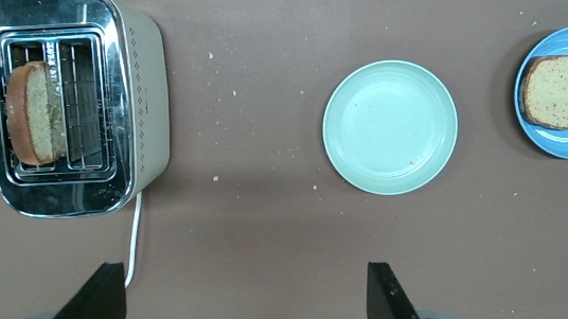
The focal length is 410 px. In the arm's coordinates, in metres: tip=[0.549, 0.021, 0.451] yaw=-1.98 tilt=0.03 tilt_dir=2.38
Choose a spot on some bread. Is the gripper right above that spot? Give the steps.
Bread: pixel (33, 103)
Going straight down, the gripper lands at: (269, 123)
Offset right in the picture ≈ -0.227 m
Offset up in the picture ≈ 0.051 m
Picture right, in the arm's axes = (cos(yaw), sin(yaw)) = (cos(-1.98), sin(-1.98)) = (-0.398, -0.917)
Picture up, in the arm's axes = (-sin(yaw), cos(yaw)) = (0.917, -0.398)
Move = offset right * picture right + offset up * picture up = -0.227 * (-0.398, -0.917) + 0.051 * (0.917, -0.398) = (0.137, 0.188) m
Target = tip + move = (0.549, 0.021) + (0.137, 0.188) = (0.686, 0.209) m
Distance to move = sqrt(0.137^2 + 0.188^2) = 0.233 m
Lined up (within 0.02 m)? 0.233 >= 0.02, so no
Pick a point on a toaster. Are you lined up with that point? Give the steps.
Toaster: pixel (102, 50)
Going straight down, the gripper lands at: (269, 123)
Offset right in the picture ≈ -0.170 m
Offset up in the picture ≈ 0.103 m
Picture right, in the arm's axes = (cos(yaw), sin(yaw)) = (cos(-1.98), sin(-1.98)) = (-0.398, -0.917)
Picture up, in the arm's axes = (-sin(yaw), cos(yaw)) = (0.917, -0.398)
Move = offset right * picture right + offset up * picture up = -0.170 * (-0.398, -0.917) + 0.103 * (0.917, -0.398) = (0.162, 0.115) m
Target = tip + move = (0.549, 0.021) + (0.162, 0.115) = (0.711, 0.136) m
Distance to move = sqrt(0.162^2 + 0.115^2) = 0.199 m
Lined up (within 0.02 m)? 0.199 >= 0.02, so no
